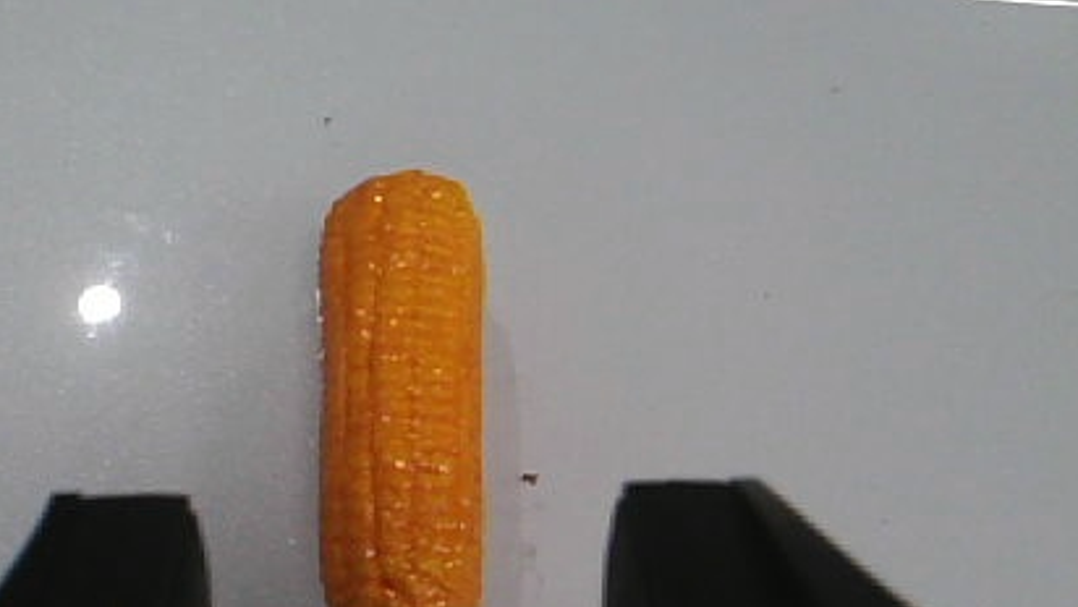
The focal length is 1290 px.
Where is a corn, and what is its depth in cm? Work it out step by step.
Position in the image: (404, 236)
Edges: (323, 442), (480, 442)
Size in pixels = 480 − 323 = 157 px
Physical size ≈ 3.7 cm
Distance from the camera = focal length × physical size ÷ size in pixels = 1290 × 3.7 ÷ 157 = 30.4 cm
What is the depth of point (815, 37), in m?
0.429
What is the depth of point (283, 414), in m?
0.347
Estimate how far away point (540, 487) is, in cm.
33.7
